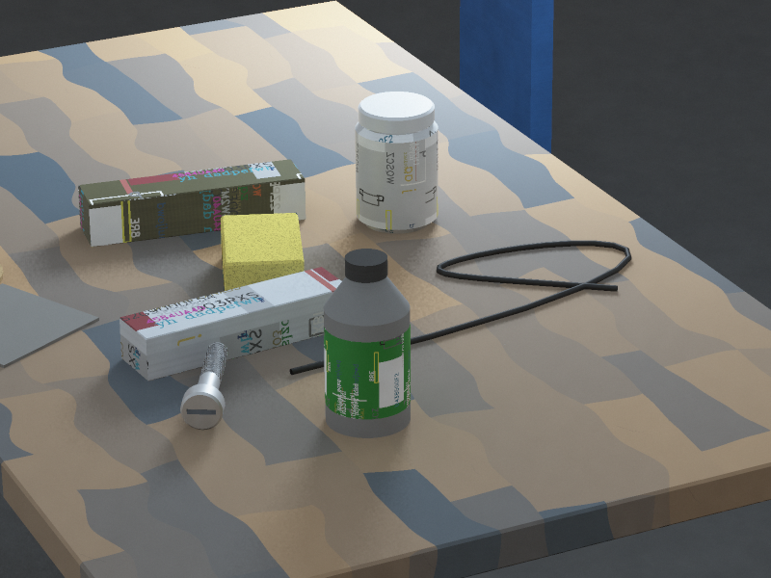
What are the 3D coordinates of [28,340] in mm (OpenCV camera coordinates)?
(-269, 39, 2283)

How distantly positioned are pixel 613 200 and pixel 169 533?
0.647 meters

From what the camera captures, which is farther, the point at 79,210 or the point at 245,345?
the point at 79,210

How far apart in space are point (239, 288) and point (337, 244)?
17.8 cm

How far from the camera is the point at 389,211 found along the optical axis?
8.037ft

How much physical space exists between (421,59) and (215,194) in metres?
2.200

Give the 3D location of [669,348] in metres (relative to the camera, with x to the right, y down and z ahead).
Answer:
(0.212, 0.044, 2.268)

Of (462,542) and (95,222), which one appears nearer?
(462,542)

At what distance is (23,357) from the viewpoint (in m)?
2.261

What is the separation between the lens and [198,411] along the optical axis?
215.1 centimetres

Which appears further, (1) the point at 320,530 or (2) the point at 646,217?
(2) the point at 646,217

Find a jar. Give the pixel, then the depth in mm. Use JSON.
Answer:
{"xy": [396, 162], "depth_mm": 2431}

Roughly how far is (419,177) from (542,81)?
54.88 inches

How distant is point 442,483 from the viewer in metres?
2.080

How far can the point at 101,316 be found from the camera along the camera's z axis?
2.326m

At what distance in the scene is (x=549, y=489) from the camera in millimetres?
2070

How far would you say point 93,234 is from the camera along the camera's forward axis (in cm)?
244.0

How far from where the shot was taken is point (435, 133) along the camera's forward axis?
244.3cm
